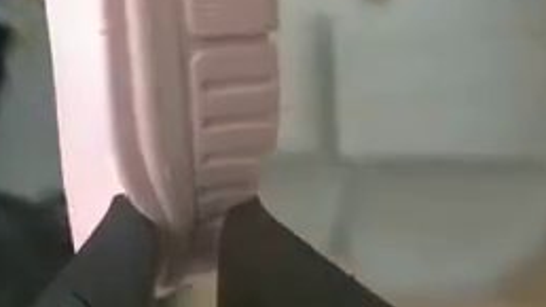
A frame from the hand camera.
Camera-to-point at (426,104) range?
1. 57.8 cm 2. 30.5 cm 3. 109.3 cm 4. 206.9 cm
2.
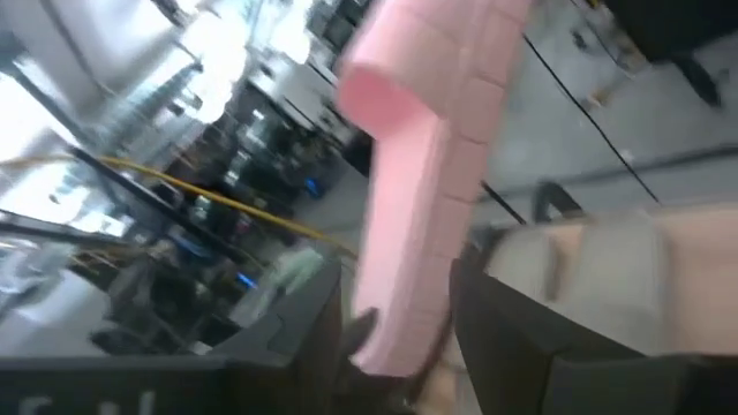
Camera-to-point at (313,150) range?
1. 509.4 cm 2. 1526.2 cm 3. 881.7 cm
1.
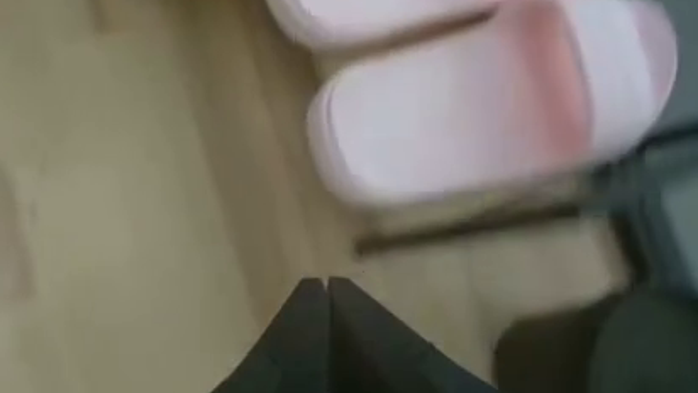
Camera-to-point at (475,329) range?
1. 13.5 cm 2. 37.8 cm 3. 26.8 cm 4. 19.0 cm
2.
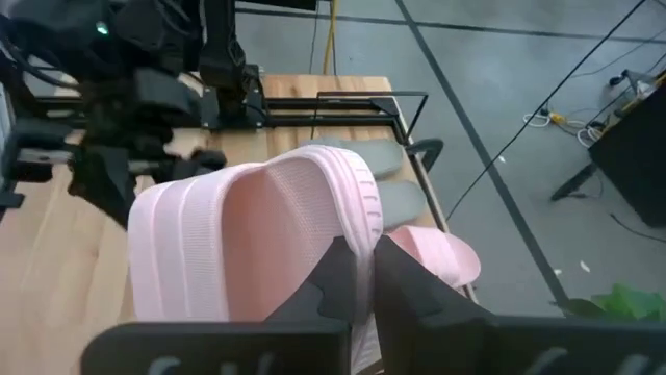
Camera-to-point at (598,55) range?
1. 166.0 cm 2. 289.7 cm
2.
